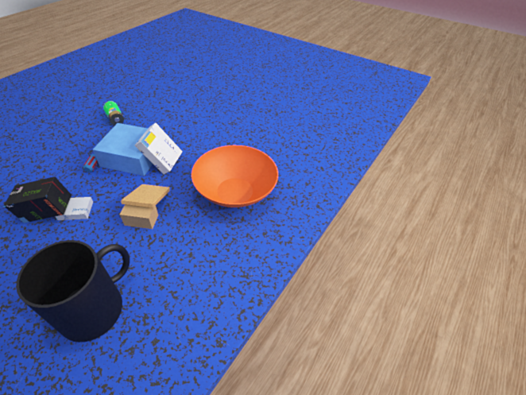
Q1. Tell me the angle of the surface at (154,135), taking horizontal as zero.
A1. 52 deg

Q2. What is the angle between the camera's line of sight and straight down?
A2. 43 deg

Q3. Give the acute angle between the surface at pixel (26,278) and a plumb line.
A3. 0 deg

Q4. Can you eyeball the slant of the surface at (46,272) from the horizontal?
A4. 90 deg

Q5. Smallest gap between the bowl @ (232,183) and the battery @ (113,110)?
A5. 0.273 m

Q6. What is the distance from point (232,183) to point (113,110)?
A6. 0.355 m

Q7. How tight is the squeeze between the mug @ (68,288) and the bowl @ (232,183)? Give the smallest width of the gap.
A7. 0.156 m

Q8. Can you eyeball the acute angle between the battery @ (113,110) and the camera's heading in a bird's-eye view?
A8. 36 deg

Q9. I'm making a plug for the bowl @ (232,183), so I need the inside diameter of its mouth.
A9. 0.155 m

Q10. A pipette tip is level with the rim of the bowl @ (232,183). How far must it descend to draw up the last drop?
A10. 0.049 m

